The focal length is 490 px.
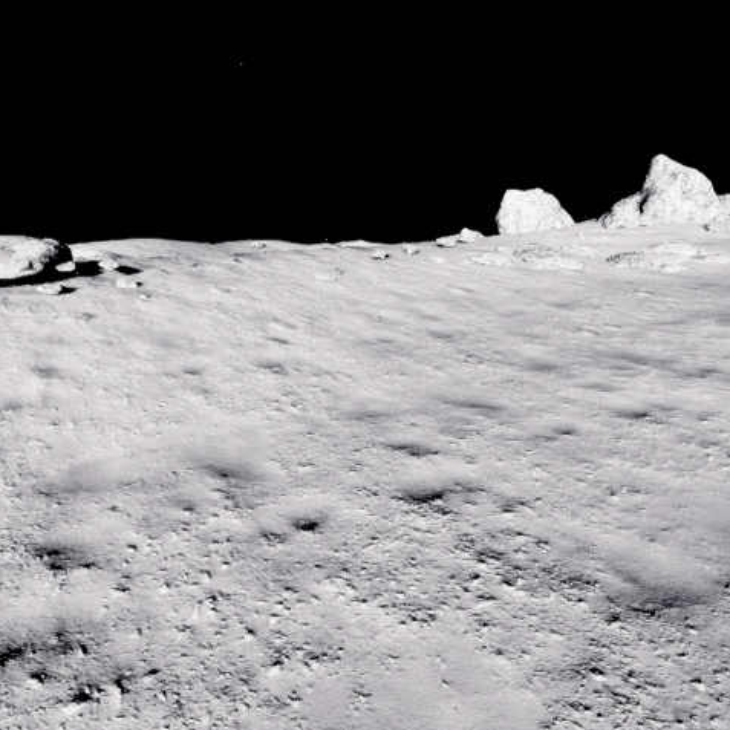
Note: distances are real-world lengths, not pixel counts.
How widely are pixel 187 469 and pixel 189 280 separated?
8.10m

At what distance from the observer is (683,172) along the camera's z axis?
19.9m

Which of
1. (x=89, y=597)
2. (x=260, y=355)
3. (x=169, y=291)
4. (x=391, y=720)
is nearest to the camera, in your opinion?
(x=391, y=720)

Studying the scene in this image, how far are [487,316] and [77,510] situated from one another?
9936 mm

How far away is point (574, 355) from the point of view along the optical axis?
34.4 ft

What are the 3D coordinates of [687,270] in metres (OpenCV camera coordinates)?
(9.75, -2.96, 15.93)

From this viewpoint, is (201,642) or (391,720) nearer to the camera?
(391,720)

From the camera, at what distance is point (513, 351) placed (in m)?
10.6

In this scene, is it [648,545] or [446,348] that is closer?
[648,545]

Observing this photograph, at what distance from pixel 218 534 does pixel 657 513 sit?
455cm

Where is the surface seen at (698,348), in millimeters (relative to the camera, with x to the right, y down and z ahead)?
(6631, -384, 10605)

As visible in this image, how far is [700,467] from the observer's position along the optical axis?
21.4 ft

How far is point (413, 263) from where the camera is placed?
1632cm

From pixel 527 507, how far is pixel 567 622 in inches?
60.0

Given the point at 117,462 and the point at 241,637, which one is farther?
the point at 117,462

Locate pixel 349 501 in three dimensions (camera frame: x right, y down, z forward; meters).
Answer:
(-0.20, 1.48, 5.47)

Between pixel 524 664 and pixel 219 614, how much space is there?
2.30 m

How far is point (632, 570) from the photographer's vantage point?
4.72m

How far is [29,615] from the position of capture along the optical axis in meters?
3.73

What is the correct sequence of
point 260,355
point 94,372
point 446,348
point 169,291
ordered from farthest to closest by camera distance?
point 169,291 → point 446,348 → point 260,355 → point 94,372

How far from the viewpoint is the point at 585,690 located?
356 cm

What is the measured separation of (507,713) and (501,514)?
2192 mm

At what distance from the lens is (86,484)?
542cm
